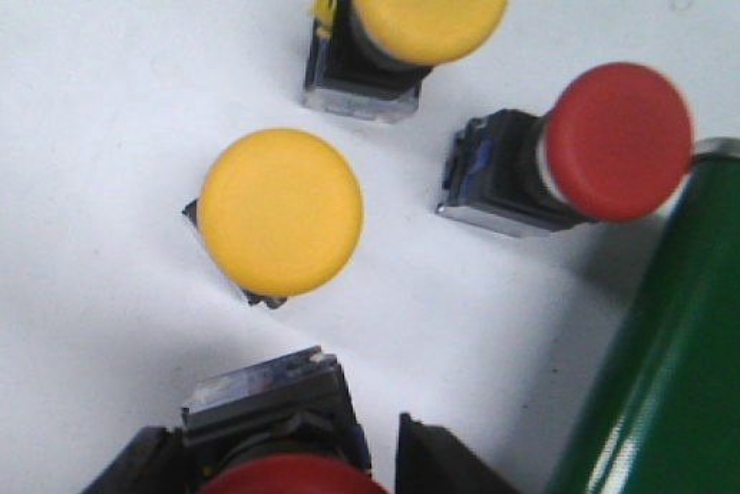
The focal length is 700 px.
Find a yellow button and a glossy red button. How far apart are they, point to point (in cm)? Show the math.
Yellow button: pixel (278, 204), depth ~ 16.0 cm
Glossy red button: pixel (620, 125), depth ~ 17.2 cm
Offset in the image plane ~ 8.5 cm
Depth offset = 17.2 - 16.0 = 1.2 cm
Total distance = sqrt(offset in the image plane**2 + depth offset**2) = sqrt(8.5**2 + 1.2**2) = 8.6 cm
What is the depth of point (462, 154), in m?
0.23
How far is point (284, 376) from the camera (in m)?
0.14
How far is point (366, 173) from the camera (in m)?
0.24
